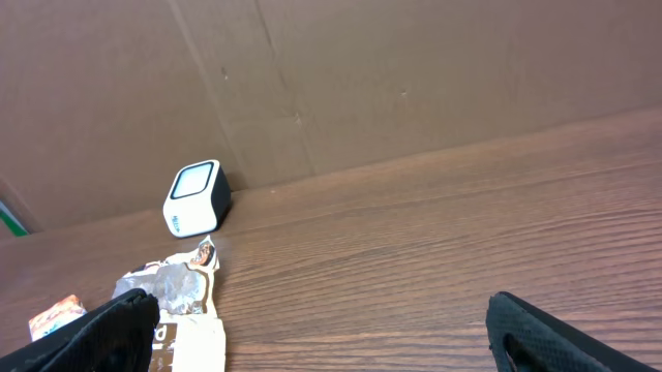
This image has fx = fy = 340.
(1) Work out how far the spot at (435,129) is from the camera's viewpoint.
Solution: 58.4cm
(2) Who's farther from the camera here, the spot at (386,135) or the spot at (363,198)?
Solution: the spot at (386,135)
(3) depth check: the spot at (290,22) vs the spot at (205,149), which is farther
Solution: the spot at (205,149)
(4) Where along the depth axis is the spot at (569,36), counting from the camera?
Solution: 49.0cm
